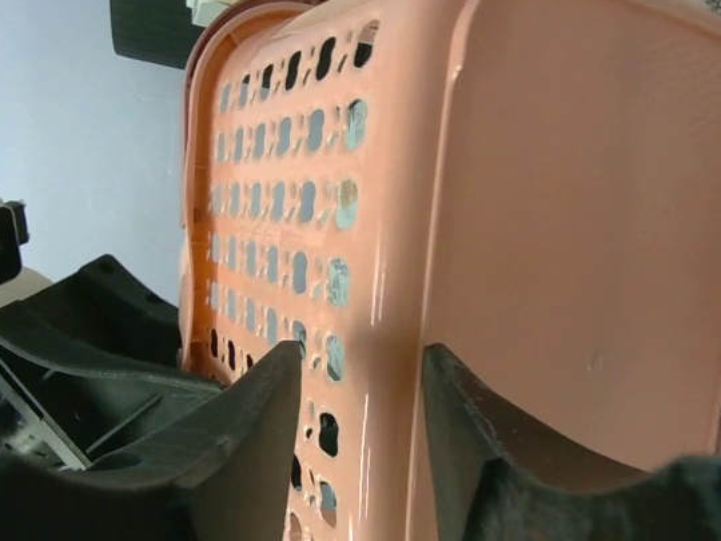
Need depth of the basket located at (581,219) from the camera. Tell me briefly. 170 mm or so.
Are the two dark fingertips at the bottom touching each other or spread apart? Spread apart
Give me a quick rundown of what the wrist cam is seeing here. A peach-orange plastic basket with rows of holes in one side fills most of the view, with two dark gripper fingers at its near edge. On the left there's a plain pale surface and some black objects, one of them partly in front of the basket.
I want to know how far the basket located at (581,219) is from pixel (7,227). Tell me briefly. 274 mm
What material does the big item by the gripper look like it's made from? Smooth, glossy plastic
